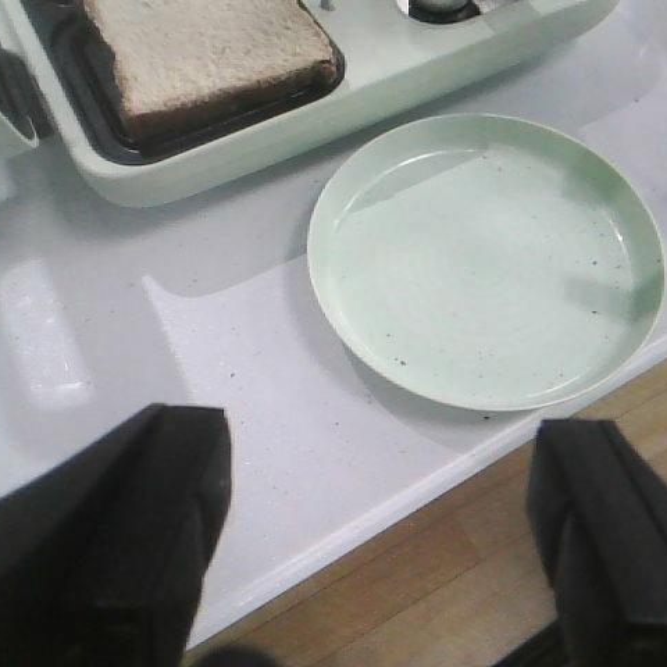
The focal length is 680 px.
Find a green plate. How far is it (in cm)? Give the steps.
Position in the image: (487, 264)
Opposite edges: (309, 262), (662, 262)
Apparent size = 662 - 309 = 353 px
Actual size ≈ 18.4 cm
Distance = focal length × actual size / apparent size = 680 × 18.4 / 353 = 35.4 cm
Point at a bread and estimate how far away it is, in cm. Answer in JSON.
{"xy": [196, 61], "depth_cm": 33.1}
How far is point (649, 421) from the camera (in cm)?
117.2
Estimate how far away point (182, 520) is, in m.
0.09
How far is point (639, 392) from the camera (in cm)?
119.9
